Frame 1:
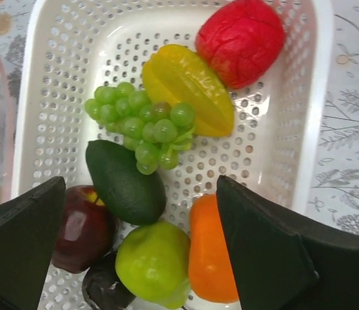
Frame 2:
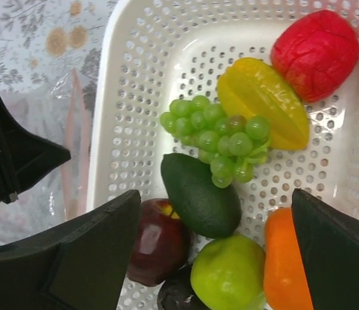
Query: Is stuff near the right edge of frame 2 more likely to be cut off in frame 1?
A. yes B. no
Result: B
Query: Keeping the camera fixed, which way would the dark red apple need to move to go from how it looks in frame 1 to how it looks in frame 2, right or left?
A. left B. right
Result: B
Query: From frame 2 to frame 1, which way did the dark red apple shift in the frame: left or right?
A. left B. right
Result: A
